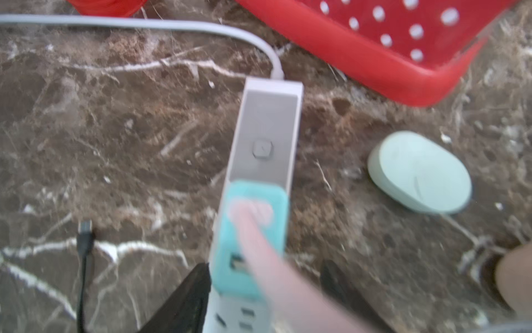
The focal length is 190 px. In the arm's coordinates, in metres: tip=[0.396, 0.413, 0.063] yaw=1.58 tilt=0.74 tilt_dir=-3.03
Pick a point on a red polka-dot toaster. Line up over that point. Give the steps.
Red polka-dot toaster: pixel (388, 52)
Spot straight below the gripper: (271, 256)
Error right in the picture ≈ 0.082 m
Error up in the picture ≈ 0.128 m
Picture right, in the arm's axes = (cos(yaw), sin(yaw)) = (cos(1.58), sin(1.58)) = (-0.009, 1.000)
Picture up, in the arm's axes = (-sin(yaw), cos(yaw)) = (-1.000, -0.009)
Move = error right × picture right + error up × picture up = 0.082 × (-0.009, 1.000) + 0.128 × (-1.000, -0.009) = (-0.129, 0.081) m
Goal = tip + move = (0.396, 0.413) + (-0.129, 0.081) = (0.267, 0.494) m
Distance to move = √((-0.129)² + 0.081²) = 0.152 m
Lined up before the move (within 0.02 m)? 0.152 ≥ 0.02, so no
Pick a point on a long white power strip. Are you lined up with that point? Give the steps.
Long white power strip: pixel (268, 121)
Spot straight below the gripper: (271, 256)
Error right in the picture ≈ -0.001 m
Error up in the picture ≈ 0.086 m
Picture right, in the arm's axes = (cos(yaw), sin(yaw)) = (cos(1.58), sin(1.58)) = (-0.009, 1.000)
Picture up, in the arm's axes = (-sin(yaw), cos(yaw)) = (-1.000, -0.009)
Move = error right × picture right + error up × picture up = -0.001 × (-0.009, 1.000) + 0.086 × (-1.000, -0.009) = (-0.086, -0.002) m
Goal = tip + move = (0.396, 0.413) + (-0.086, -0.002) = (0.310, 0.411) m
Distance to move = √((-0.086)² + (-0.002)²) = 0.086 m
Lined up (within 0.02 m)? 0.086 ≥ 0.02, so no
